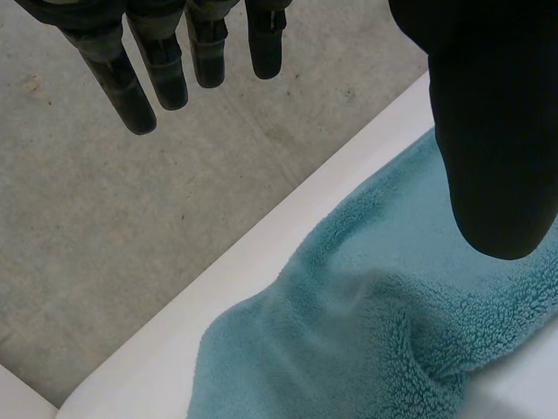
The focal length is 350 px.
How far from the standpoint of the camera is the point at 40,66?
1.795 ft

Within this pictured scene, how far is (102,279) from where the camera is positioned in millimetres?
592

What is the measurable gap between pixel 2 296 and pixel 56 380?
16.2 centimetres

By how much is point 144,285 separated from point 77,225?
14.8 cm

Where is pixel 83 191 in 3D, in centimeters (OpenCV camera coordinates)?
(-32.2, -3.0, 57.7)

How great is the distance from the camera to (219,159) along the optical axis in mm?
650

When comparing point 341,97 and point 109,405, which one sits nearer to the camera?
point 109,405

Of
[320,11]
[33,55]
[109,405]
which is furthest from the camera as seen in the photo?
[320,11]

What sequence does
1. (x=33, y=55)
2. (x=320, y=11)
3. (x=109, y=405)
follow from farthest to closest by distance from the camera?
(x=320, y=11)
(x=33, y=55)
(x=109, y=405)

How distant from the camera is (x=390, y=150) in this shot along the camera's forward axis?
0.536 meters

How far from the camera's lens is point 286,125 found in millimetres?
692

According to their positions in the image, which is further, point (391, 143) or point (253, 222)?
point (253, 222)

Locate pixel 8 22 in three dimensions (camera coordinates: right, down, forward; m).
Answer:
(-0.409, -0.282, 0.531)

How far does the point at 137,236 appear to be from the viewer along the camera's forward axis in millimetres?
609

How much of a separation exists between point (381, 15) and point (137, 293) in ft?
2.434

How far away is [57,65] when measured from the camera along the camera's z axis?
55.5 centimetres

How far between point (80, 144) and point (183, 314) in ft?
1.053

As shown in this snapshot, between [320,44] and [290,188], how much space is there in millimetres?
297

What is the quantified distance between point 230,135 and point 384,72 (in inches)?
14.62

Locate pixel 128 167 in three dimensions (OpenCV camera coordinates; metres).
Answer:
(-0.256, -0.072, 0.599)

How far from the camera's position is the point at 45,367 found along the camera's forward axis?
56.9 centimetres

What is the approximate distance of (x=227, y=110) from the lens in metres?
0.652
